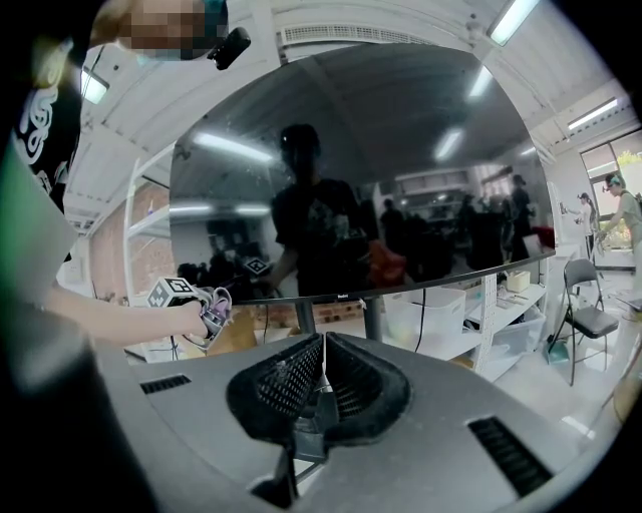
Query: Which one is closer to the lens, the spot at pixel [281, 330] or the whole TV near [351, 169], in this image? Answer in a sentence.
Result: The whole TV near [351, 169] is in front.
Query: How far is the whole TV near [351, 169] from the spot at pixel [423, 301]? No need to be exact. Tell me briefly.
Result: Close to 355 mm.
Query: Can you tell how far the spot at pixel [425, 214] is from the camera? No need to be exact. Tell me briefly.
Result: Somewhere near 258 mm.
